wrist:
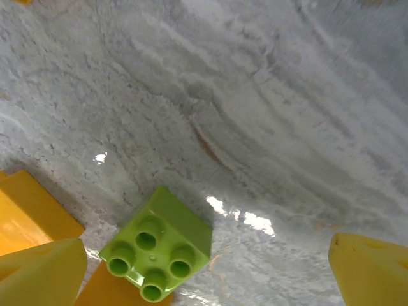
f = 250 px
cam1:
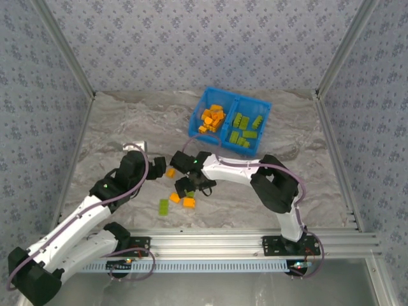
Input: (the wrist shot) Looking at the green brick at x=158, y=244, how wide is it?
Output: 3.6 cm
